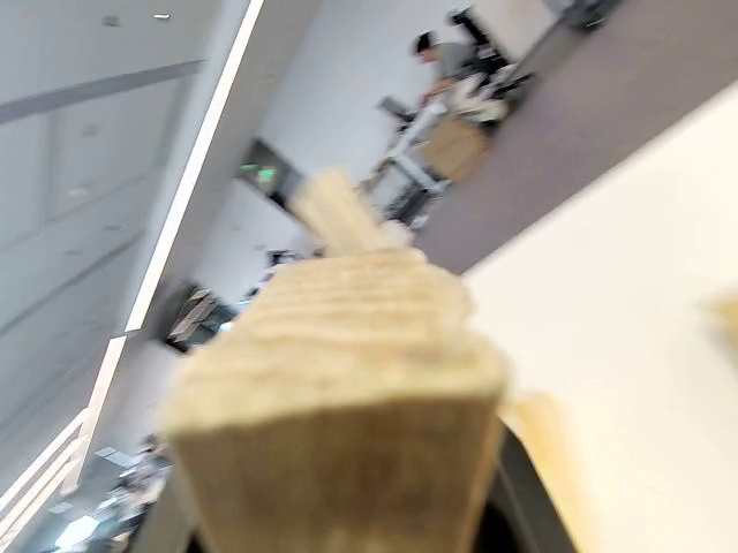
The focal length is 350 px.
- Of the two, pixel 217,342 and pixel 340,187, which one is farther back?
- pixel 340,187
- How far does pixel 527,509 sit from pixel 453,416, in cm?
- 2.5 centimeters
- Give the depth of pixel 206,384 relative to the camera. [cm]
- 5.1 centimeters
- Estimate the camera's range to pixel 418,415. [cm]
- 4.5 centimeters
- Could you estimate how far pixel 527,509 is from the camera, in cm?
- 5.6 centimeters
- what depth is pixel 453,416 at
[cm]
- 4.6 centimeters
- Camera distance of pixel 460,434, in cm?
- 4.7 centimeters
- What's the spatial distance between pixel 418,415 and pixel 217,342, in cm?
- 3.8 centimeters
